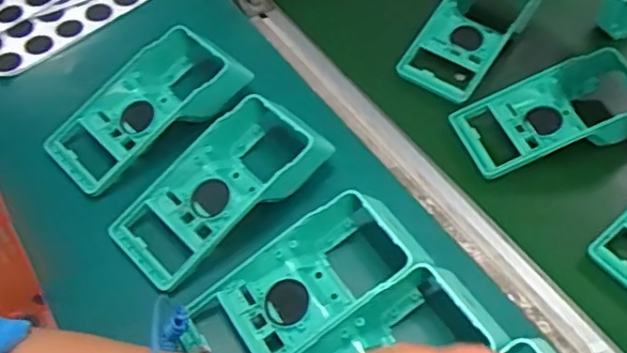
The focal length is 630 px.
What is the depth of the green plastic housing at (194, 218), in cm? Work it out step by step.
Opposite edges: (136, 266), (299, 118)
Real size ~ 18.5 cm
Size in pixels = sqrt((299 - 136)**2 + (266 - 118)**2) = 220 px
Depth = focal length * real size / size in pixels = 630 * 18.5 / 220 = 53.0 cm
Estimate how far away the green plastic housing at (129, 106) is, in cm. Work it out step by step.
Opposite edges: (74, 182), (218, 47)
Real size ~ 18.7 cm
Size in pixels = sqrt((218 - 74)**2 + (182 - 47)**2) = 197 px
Depth = focal length * real size / size in pixels = 630 * 18.7 / 197 = 59.8 cm
